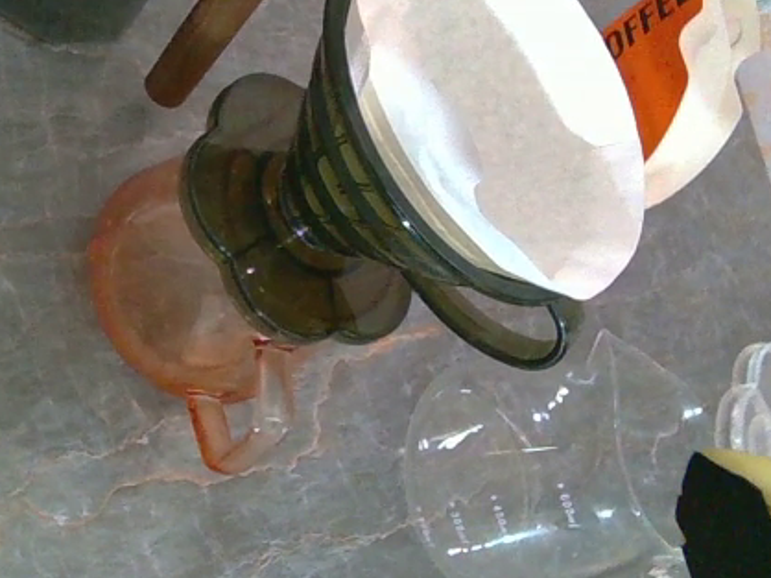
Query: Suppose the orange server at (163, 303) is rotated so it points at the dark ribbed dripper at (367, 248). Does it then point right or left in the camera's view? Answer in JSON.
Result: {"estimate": "right"}
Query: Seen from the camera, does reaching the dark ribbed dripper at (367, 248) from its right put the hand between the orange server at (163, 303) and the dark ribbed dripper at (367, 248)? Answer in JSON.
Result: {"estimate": "no"}
